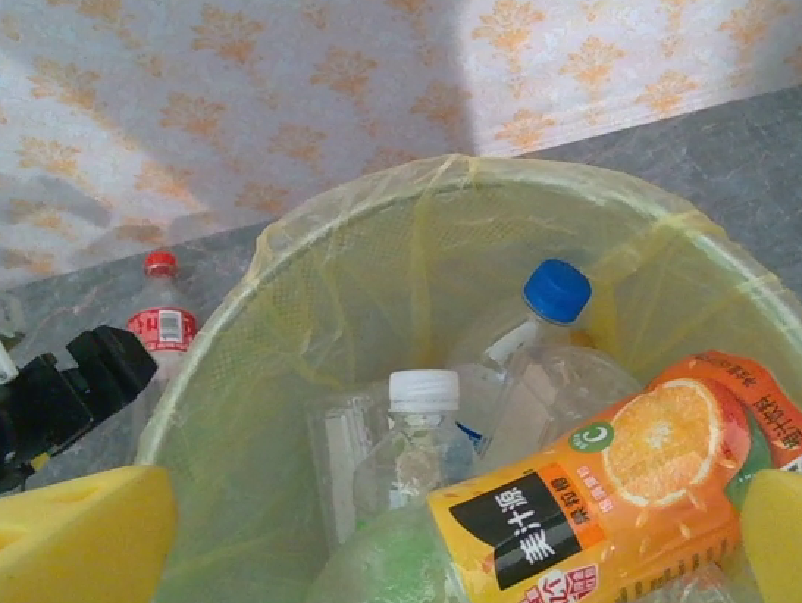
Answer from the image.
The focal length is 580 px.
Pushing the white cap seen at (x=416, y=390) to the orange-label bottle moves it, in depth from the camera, closer
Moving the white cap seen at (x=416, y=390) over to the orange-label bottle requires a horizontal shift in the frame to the right.
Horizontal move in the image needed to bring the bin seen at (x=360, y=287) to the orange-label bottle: right.
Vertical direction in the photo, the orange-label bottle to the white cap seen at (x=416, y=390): up.
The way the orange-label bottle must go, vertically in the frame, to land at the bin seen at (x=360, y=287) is up.
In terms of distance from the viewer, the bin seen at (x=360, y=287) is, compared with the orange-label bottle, farther.
